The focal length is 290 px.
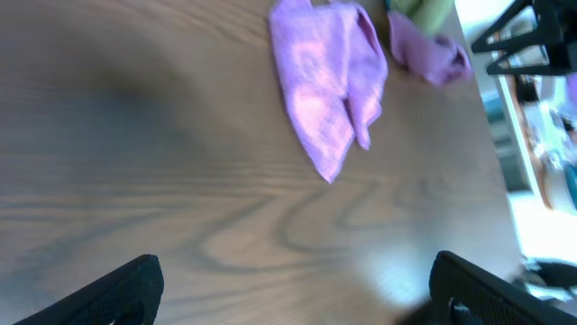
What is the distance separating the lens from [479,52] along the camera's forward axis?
12.89 inches

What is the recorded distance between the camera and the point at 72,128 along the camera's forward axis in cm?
21.7

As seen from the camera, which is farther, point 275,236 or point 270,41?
point 270,41

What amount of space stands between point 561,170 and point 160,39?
1489 mm

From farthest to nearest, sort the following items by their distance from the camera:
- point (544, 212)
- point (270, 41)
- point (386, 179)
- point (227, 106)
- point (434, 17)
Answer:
point (544, 212) > point (434, 17) > point (386, 179) > point (270, 41) > point (227, 106)

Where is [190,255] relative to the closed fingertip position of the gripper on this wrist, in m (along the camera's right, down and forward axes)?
(-0.085, 0.045, 0.156)

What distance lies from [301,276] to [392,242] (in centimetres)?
18.2

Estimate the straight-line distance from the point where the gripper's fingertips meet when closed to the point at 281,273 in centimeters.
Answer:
22.4

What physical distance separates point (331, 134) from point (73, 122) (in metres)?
0.277

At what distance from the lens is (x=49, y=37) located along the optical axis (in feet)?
0.721

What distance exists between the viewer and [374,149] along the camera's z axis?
18.08 inches

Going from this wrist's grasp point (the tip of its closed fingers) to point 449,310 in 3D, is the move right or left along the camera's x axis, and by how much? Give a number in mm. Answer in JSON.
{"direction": "right", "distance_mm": 45}

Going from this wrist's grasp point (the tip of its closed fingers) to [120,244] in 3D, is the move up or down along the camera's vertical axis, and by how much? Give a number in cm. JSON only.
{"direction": "down", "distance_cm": 2.8}

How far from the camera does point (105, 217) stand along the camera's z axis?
21.8 cm

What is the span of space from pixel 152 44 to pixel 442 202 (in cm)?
54.4

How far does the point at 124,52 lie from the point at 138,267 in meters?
0.231

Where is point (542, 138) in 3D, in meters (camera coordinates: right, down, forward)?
(0.963, -0.095, 1.108)

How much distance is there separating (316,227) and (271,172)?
0.284 feet

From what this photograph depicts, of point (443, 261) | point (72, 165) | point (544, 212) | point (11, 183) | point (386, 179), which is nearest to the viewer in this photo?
point (443, 261)

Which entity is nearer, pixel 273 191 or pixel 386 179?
pixel 273 191

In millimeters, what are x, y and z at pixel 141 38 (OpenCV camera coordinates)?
(-136, -114, 265)

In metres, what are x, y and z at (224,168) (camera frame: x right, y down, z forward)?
(-0.066, 0.005, 0.289)

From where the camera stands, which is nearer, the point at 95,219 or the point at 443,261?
the point at 443,261

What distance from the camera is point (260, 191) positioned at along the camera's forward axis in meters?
0.309

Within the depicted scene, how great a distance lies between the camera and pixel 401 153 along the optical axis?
1.665ft

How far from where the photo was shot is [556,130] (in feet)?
3.939

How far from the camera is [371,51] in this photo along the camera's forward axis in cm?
46.4
